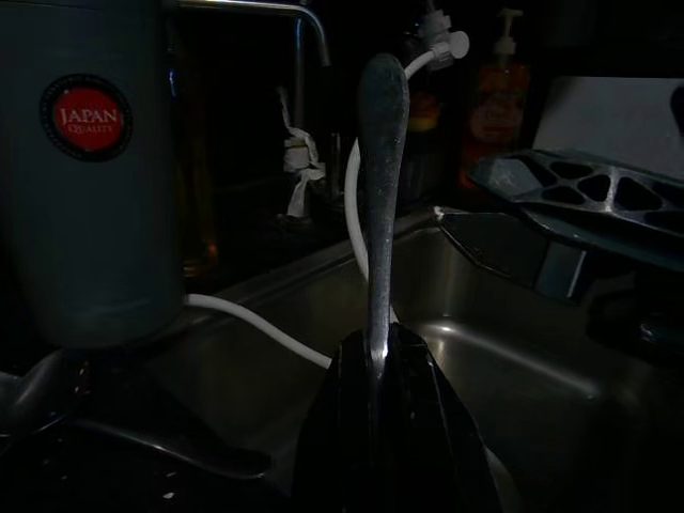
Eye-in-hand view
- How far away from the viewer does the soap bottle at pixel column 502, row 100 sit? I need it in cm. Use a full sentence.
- The distance between the lens and the soap bottle at pixel column 502, row 100 is 63.1 cm.
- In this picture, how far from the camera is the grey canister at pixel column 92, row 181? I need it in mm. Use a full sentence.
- Seen from the camera, the grey canister at pixel column 92, row 181 lies at a depth of 257 mm.
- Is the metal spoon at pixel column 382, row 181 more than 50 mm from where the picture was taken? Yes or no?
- yes
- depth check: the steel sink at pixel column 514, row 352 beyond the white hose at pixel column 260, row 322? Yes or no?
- yes
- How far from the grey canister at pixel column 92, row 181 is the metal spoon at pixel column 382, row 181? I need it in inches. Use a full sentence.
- distance from the metal spoon at pixel column 382, row 181 to the grey canister at pixel column 92, row 181 is roughly 8.9 in
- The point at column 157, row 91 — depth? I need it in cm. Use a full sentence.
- The estimated depth of the point at column 157, row 91 from the camera is 27.3 cm.
